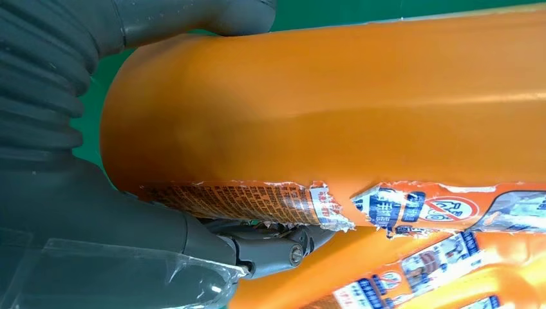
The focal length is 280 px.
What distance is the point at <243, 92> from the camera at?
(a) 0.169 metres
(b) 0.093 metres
(b)

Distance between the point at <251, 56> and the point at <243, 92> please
0.013 metres

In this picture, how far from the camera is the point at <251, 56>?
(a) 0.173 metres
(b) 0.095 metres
(b)

